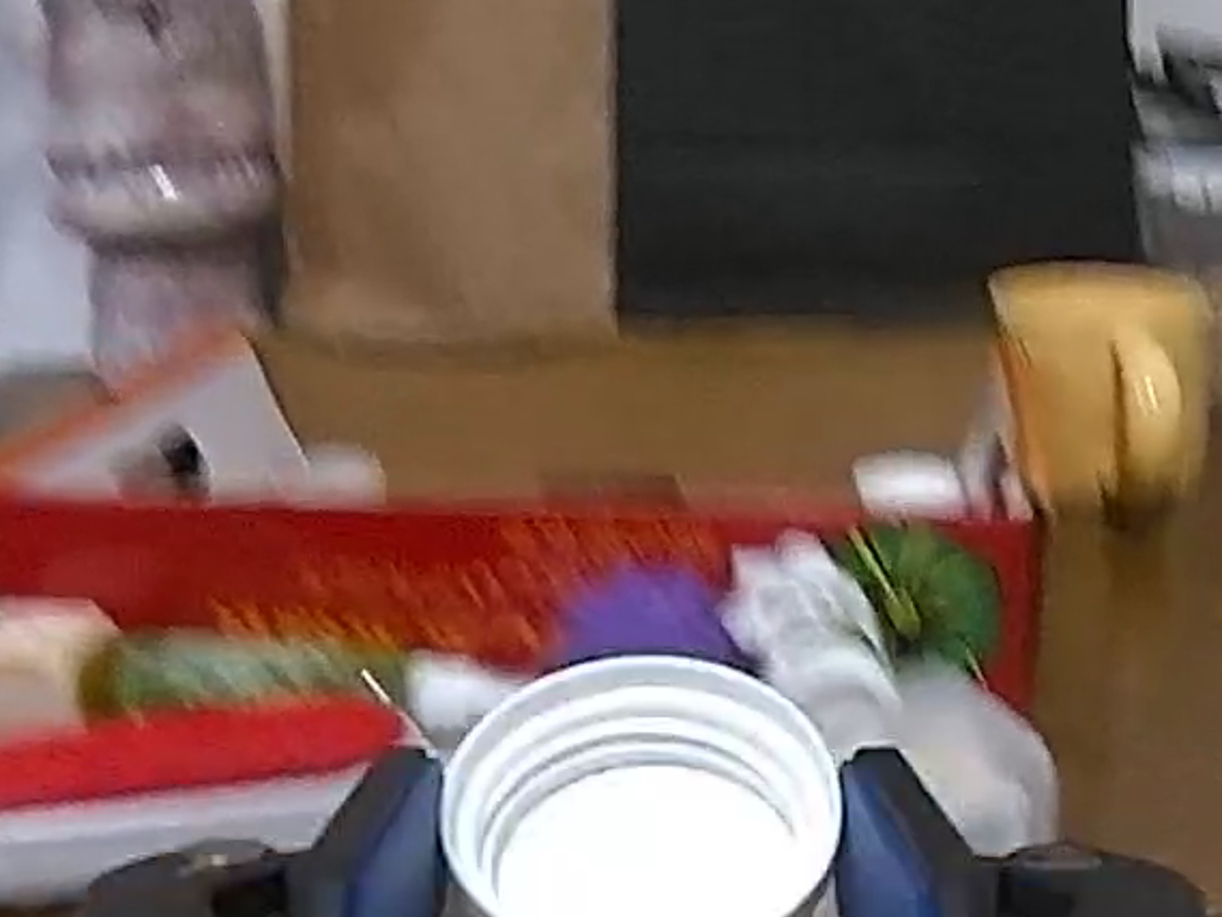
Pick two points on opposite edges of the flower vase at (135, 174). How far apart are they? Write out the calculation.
Physical span ≈ 12.8 cm
Edge pixels: (53, 182), (276, 161)
Apparent span = sqrt((276 - 53)^2 + (182 - 161)^2) = 224 px
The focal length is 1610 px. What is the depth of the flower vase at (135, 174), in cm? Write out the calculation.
Depth = focal length * physical span / apparent span = 1610 * 12.8 / 224 = 92.0 cm
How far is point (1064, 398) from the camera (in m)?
0.63
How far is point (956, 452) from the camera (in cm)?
65.7
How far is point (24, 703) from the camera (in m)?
0.44
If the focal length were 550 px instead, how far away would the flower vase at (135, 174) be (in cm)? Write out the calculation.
Depth = focal length * physical span / apparent span = 550 * 12.8 / 224 = 31.4 cm
